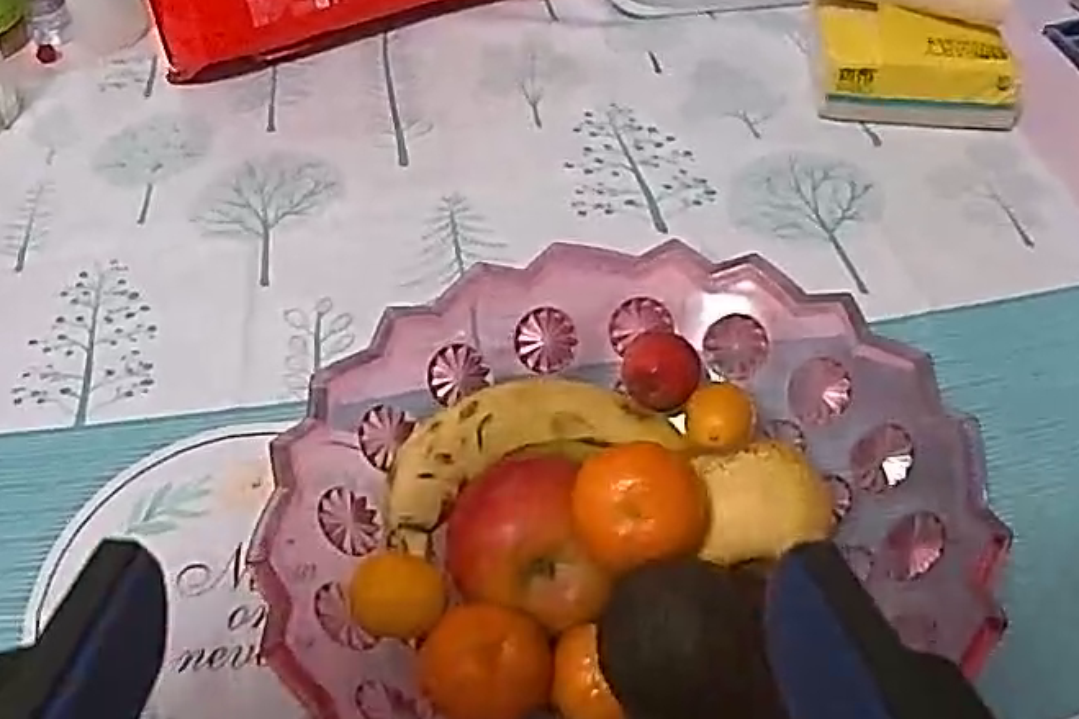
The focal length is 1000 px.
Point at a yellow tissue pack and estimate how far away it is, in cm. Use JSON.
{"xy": [914, 63], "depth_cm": 57.7}
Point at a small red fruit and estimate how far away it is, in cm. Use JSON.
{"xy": [660, 366], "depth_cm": 41.2}
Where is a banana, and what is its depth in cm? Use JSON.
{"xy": [529, 423], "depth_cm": 40.4}
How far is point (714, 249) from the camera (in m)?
0.540
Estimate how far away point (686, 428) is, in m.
0.404
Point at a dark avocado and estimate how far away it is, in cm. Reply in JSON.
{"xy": [701, 660], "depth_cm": 28.4}
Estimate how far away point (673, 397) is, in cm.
41.3
